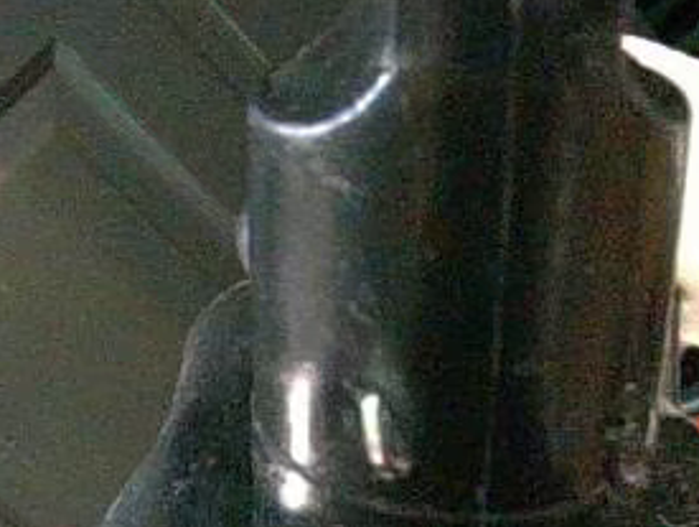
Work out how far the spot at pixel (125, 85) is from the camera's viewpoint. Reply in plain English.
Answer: That's 73 cm.
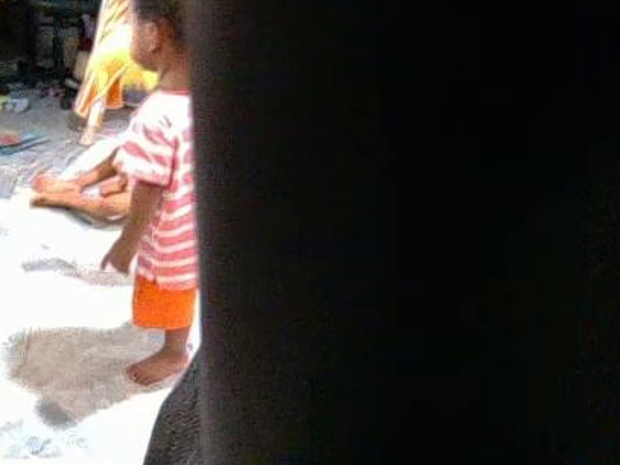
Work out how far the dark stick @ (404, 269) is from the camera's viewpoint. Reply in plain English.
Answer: That's 6 cm.
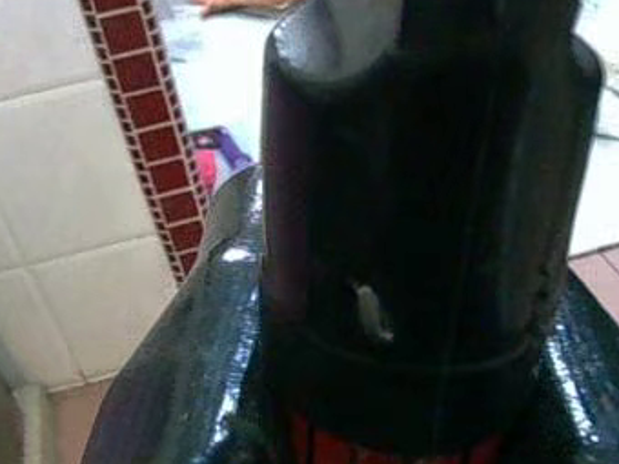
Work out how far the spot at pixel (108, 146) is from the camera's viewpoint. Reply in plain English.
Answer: That's 92 cm.
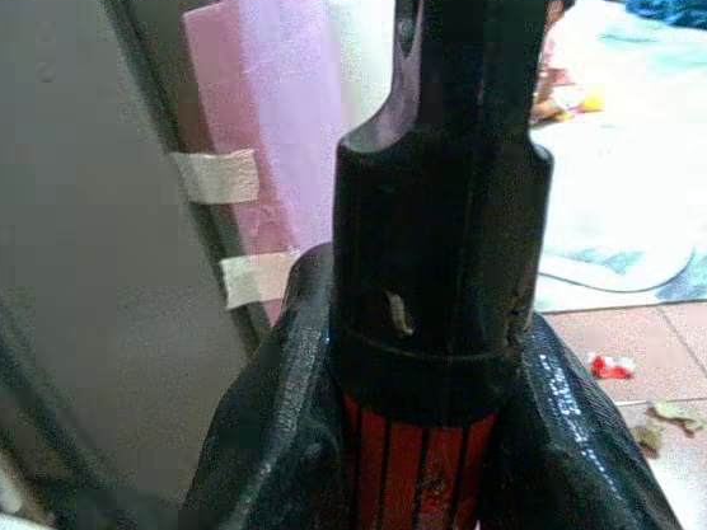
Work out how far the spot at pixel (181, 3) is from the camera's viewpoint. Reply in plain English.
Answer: That's 27 cm.
